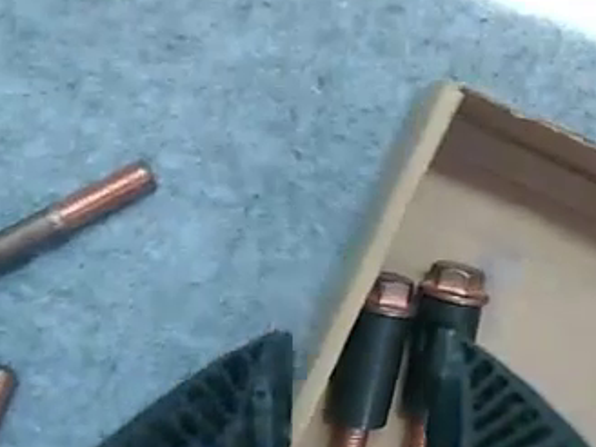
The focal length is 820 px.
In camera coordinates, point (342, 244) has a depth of 248 mm.
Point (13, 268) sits 249 mm from the camera.
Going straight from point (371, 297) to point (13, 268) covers 106 mm.
